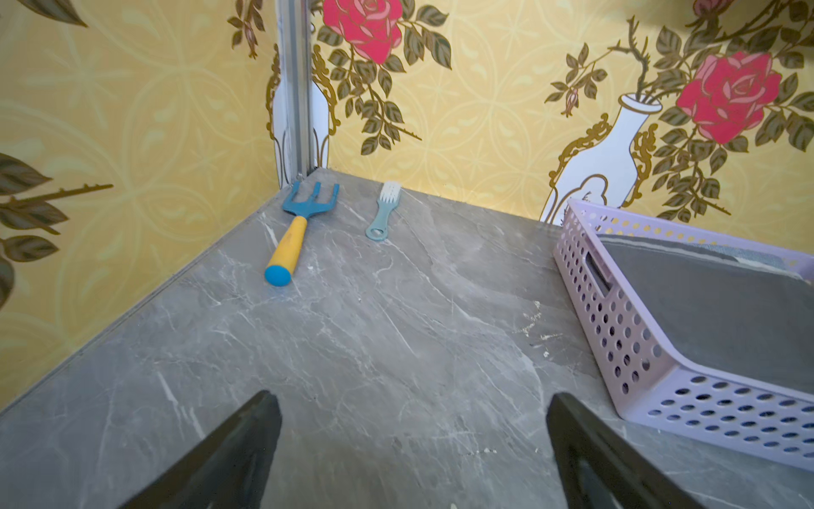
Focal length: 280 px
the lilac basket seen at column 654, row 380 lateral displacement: right 17.9 centimetres
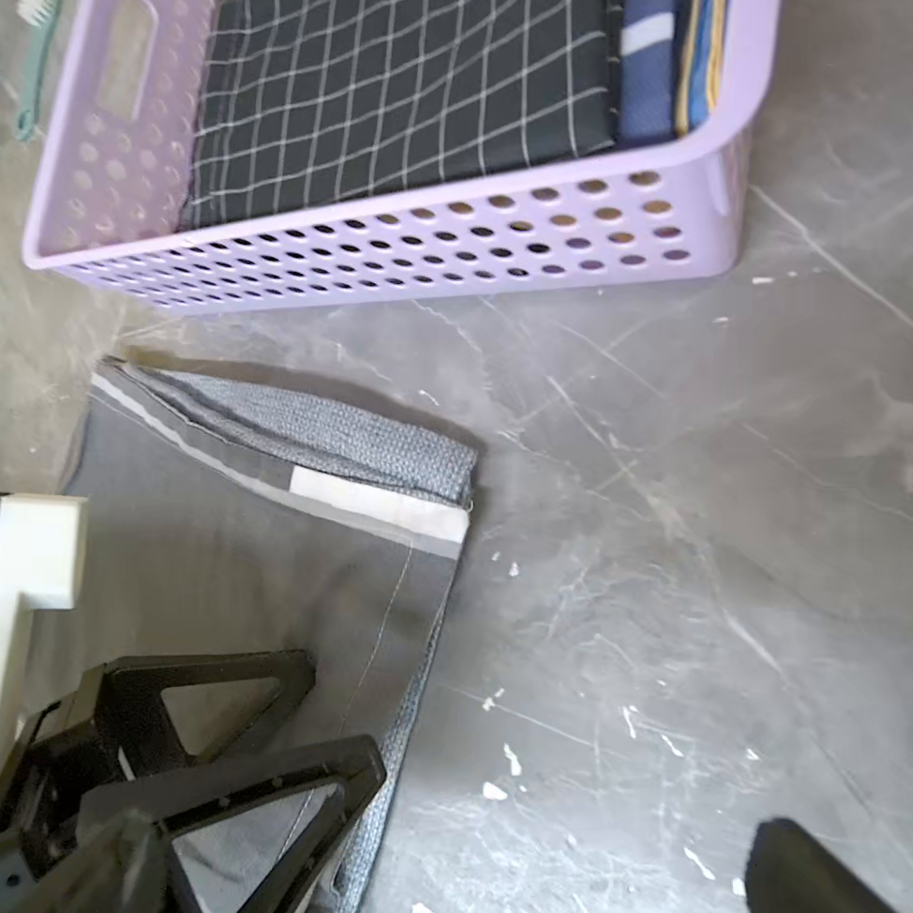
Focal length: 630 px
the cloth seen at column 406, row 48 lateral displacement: left 1.7 centimetres
